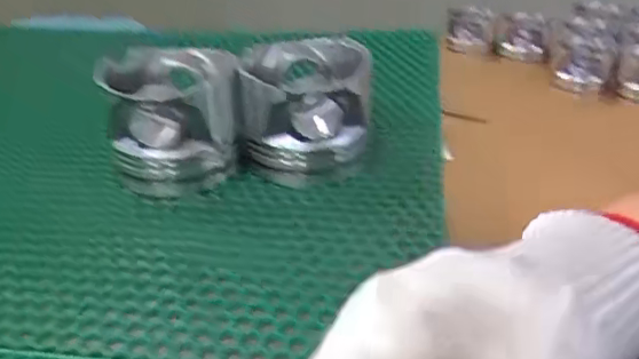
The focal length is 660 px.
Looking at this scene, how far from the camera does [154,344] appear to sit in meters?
0.480

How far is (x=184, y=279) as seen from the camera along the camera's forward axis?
21.38 inches

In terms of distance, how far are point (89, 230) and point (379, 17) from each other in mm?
586

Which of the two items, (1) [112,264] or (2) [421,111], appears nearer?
(1) [112,264]

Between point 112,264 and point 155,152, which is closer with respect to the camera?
point 155,152

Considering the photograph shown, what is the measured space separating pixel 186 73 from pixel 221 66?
0.081ft

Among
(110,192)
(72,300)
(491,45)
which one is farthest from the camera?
(491,45)

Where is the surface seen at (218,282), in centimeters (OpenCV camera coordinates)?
(-8.3, 8.5, 54.0)

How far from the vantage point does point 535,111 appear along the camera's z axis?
3.352ft

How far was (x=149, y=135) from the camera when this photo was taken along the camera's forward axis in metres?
0.413

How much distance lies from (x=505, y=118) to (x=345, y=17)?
289 millimetres

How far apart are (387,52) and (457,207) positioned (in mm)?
543

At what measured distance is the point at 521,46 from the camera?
116.4 cm

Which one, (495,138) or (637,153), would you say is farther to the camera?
(637,153)

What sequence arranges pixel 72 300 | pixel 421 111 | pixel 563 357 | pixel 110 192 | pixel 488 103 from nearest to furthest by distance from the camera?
pixel 563 357
pixel 72 300
pixel 110 192
pixel 421 111
pixel 488 103

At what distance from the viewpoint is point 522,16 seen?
1095 millimetres

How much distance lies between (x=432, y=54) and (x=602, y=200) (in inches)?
24.41

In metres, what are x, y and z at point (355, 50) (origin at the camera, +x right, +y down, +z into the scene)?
(0.025, -0.088, 0.453)

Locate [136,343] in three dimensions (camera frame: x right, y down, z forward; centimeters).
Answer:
(-13.3, 12.0, 48.1)

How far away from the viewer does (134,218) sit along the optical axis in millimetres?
601

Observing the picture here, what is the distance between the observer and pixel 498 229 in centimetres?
118.5

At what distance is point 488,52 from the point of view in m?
1.130

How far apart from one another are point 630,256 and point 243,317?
1.112 feet
